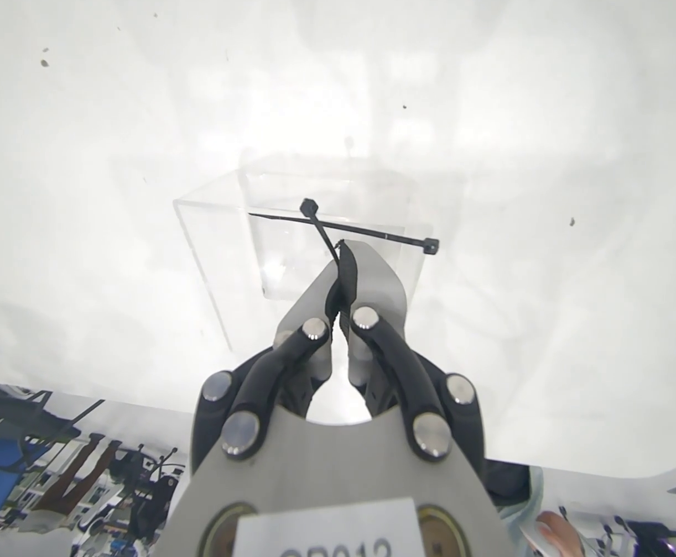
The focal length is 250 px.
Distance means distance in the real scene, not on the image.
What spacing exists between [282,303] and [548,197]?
16.9 cm

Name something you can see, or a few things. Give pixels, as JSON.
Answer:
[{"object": "clear box", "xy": [219, 250]}, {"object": "zip tie", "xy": [323, 231]}]

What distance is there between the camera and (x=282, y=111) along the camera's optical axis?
0.101 metres

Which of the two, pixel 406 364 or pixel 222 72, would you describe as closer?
pixel 406 364

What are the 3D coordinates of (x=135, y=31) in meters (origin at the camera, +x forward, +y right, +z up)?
(0.091, -0.076, 0.094)

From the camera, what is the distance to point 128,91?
4.21 inches

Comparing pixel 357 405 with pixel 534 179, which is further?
pixel 357 405

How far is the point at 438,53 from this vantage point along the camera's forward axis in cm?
7.8

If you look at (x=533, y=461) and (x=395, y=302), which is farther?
(x=533, y=461)

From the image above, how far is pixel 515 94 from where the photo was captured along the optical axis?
8.0cm

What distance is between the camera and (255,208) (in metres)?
0.136

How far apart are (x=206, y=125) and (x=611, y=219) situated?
18.8 centimetres

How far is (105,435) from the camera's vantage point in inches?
119.57

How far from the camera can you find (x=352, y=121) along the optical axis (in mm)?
98

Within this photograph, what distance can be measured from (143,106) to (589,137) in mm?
187

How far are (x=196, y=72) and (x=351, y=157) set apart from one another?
70 millimetres

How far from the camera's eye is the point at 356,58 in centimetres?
8.4

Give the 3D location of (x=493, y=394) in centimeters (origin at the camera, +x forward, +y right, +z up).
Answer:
(19.8, 12.7, -9.3)
